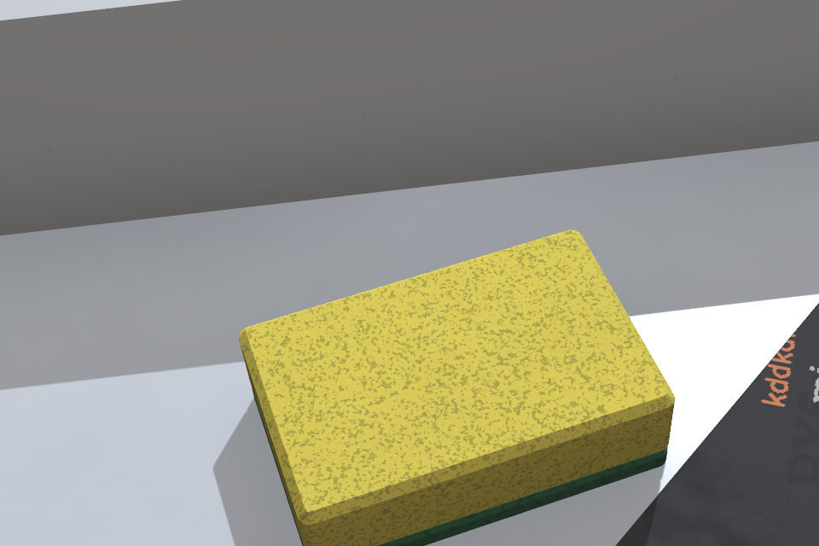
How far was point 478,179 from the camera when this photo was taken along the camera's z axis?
0.393 m

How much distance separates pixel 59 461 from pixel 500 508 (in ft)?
0.363

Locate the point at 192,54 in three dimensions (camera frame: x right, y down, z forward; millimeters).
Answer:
(-55, -56, 348)

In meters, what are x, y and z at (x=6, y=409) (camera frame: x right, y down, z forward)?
(-0.103, 0.035, 0.352)

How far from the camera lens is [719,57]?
36.7 centimetres

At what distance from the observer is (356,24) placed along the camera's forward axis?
1.135ft

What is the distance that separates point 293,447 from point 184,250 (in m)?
0.097

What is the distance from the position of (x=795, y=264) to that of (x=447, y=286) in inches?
3.92

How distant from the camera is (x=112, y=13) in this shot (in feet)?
1.103

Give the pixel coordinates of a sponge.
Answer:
(457, 397)

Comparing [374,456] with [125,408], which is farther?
[125,408]

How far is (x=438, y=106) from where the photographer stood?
37.0 centimetres

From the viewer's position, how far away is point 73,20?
337 mm

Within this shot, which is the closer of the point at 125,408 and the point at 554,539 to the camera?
the point at 554,539

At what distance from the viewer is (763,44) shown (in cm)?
36.5

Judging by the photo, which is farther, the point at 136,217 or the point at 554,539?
the point at 136,217

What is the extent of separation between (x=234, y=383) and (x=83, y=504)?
0.048 metres

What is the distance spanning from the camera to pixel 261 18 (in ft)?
1.121
